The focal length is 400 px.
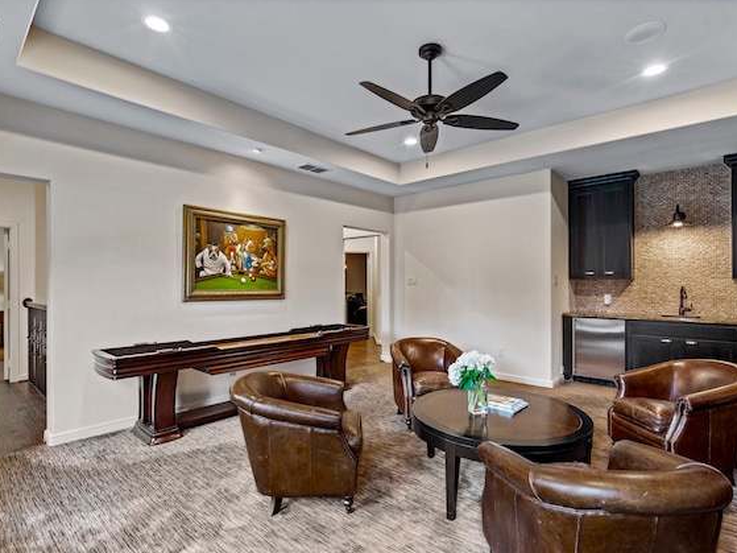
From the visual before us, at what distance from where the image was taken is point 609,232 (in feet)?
18.3

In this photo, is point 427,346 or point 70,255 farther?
point 427,346

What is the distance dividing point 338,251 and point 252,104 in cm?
243

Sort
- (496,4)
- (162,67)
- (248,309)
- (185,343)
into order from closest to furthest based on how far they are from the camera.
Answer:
(496,4)
(162,67)
(185,343)
(248,309)

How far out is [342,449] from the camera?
2372mm

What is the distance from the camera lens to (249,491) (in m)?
2.72

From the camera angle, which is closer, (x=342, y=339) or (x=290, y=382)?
(x=290, y=382)

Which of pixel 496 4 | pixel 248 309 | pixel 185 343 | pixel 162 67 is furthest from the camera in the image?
pixel 248 309

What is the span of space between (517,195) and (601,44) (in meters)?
2.67

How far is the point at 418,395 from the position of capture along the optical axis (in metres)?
3.77

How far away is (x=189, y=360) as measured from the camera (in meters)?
3.68

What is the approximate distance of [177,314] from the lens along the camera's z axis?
4.24 meters

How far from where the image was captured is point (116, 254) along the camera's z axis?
3.82 meters

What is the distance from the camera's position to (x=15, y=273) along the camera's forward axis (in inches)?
217

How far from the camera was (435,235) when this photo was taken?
6482 millimetres

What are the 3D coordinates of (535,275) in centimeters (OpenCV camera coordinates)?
(227, -2, 541)

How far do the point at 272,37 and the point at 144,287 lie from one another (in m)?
2.62

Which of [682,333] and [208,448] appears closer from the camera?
[208,448]

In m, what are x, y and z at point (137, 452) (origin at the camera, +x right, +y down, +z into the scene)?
(-1.92, 1.46, 3.37)

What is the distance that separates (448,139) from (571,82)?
1670 mm

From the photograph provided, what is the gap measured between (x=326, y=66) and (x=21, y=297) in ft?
17.4

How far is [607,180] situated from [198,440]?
594 centimetres

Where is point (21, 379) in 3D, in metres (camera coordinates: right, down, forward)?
(-4.77, 1.42, 5.57)
